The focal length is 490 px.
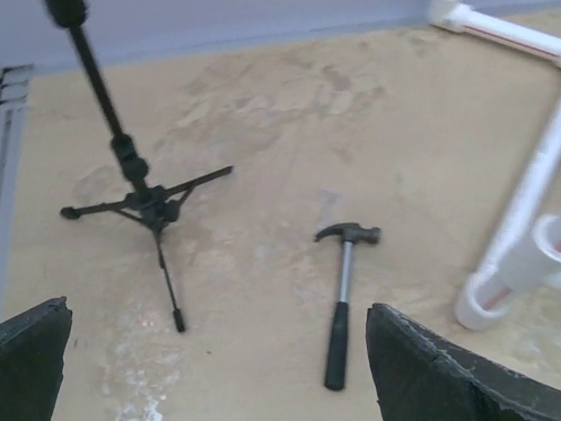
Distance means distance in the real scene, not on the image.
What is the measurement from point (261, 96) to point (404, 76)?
0.593ft

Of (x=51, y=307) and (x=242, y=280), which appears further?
(x=242, y=280)

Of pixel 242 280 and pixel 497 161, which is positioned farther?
pixel 497 161

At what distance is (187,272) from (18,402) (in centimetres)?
38.6

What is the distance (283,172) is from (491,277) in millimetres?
247

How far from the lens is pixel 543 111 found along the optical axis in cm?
59.4

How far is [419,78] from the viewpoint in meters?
0.622

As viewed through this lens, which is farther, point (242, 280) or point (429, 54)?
point (429, 54)

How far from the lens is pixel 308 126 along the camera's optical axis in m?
0.584

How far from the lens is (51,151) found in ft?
1.857

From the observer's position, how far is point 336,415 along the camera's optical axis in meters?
0.423

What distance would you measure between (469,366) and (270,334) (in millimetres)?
376

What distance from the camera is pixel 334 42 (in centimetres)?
65.5

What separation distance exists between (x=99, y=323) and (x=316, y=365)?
0.214 metres

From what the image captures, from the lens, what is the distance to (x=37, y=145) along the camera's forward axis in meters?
0.571

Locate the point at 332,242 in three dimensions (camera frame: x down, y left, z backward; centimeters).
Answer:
(3.3, -5.2, -50.7)

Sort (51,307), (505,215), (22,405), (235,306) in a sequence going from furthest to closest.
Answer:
(505,215) → (235,306) → (51,307) → (22,405)

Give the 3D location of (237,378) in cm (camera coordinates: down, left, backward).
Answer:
(15.4, 4.0, -43.7)

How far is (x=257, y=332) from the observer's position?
45.9cm

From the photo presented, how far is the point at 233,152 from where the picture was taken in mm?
565

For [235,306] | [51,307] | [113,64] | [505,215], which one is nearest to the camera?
[51,307]

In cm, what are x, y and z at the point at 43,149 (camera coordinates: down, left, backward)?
(-7.4, 28.7, -56.7)

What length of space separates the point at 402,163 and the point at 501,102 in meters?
0.155
